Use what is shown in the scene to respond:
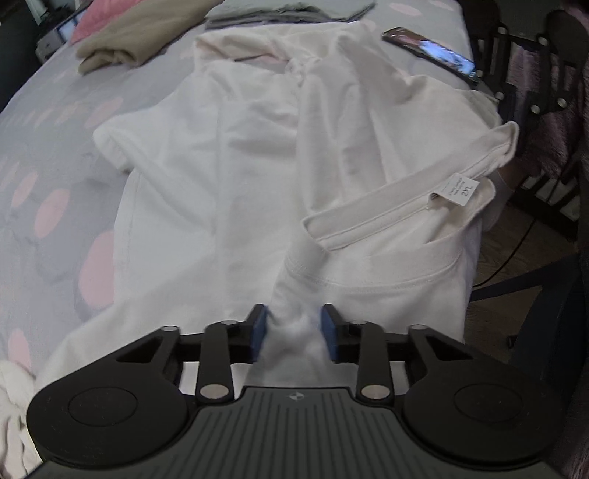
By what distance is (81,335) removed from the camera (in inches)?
5.76

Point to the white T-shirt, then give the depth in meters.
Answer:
(228, 192), 0.177 meters

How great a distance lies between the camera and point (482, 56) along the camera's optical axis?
15.3 centimetres

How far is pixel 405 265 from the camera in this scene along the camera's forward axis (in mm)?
140

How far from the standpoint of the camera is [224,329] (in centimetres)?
9.9

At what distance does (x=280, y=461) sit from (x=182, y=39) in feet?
1.865

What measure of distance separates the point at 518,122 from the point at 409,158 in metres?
0.111

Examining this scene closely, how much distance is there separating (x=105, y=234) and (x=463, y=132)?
343 mm

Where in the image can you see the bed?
(48, 122)

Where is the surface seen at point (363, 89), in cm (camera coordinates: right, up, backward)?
(5.2, 12.2, -18.5)

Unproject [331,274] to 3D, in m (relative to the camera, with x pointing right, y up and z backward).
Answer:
(0.019, -0.015, -0.149)

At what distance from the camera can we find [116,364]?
61 mm

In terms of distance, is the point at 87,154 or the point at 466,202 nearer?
the point at 466,202

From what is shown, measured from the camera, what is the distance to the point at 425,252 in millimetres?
140

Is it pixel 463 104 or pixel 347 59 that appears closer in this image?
pixel 347 59

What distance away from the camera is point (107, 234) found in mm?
207

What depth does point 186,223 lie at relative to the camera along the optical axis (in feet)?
0.657

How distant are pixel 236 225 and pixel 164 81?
29.6 cm

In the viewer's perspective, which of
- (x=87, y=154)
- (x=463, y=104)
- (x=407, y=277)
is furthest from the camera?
(x=87, y=154)
